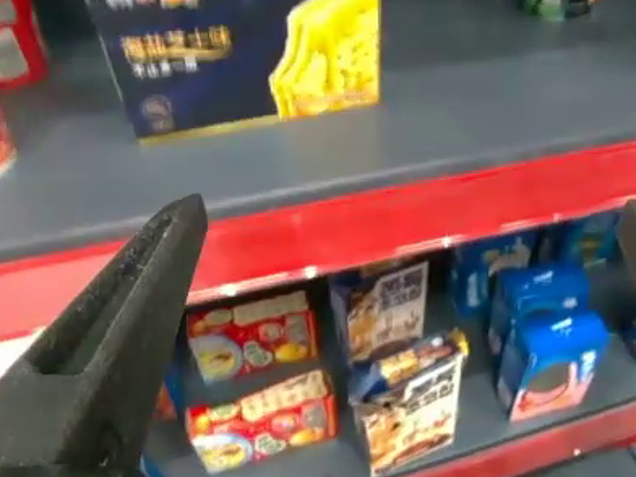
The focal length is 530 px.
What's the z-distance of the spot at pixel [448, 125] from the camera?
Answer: Around 31.1 cm.
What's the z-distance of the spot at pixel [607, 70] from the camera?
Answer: Around 36.0 cm.
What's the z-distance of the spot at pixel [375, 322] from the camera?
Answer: Around 61.5 cm.
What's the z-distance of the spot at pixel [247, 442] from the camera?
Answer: Around 56.6 cm.
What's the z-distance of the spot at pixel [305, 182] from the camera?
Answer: Around 27.7 cm.
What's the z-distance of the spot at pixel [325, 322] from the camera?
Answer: Around 70.5 cm.
